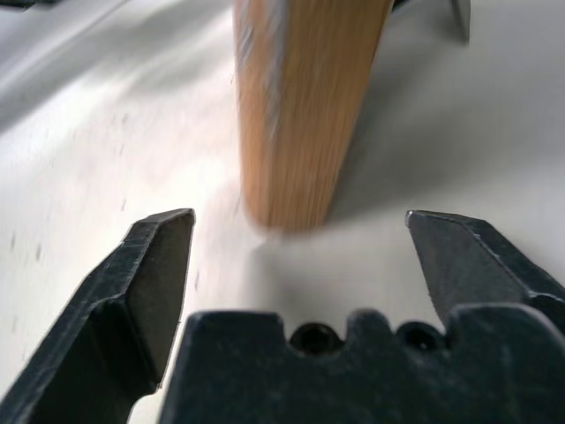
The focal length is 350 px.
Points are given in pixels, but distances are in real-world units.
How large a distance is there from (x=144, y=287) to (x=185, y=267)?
0.095 ft

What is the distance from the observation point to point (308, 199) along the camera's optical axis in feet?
0.376

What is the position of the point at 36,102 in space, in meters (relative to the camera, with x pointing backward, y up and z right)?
(-0.256, 0.081, -0.180)

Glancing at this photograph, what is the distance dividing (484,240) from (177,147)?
144 millimetres

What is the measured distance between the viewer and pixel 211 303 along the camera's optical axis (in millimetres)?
122

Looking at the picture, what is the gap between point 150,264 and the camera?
0.229 ft

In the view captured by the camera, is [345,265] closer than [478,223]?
No

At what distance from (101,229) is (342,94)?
0.125m

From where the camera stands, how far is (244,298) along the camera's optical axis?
0.118 m

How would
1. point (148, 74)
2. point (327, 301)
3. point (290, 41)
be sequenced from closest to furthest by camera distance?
1. point (290, 41)
2. point (327, 301)
3. point (148, 74)

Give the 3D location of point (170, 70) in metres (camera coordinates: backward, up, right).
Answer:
(-0.221, 0.090, -0.068)

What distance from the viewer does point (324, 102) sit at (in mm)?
88

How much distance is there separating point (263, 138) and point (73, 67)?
25.4cm

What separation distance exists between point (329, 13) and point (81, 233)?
0.461 feet

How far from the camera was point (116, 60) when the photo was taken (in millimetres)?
256

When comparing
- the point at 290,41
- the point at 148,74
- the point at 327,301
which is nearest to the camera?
the point at 290,41

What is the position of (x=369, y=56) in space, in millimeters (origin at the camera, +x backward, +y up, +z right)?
(-81, 37, 21)

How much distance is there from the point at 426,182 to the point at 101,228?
5.44 inches

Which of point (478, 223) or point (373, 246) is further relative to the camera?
point (373, 246)

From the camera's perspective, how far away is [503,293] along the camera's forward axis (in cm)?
6.5

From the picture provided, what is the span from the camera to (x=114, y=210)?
16.1 cm

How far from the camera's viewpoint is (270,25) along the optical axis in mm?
75
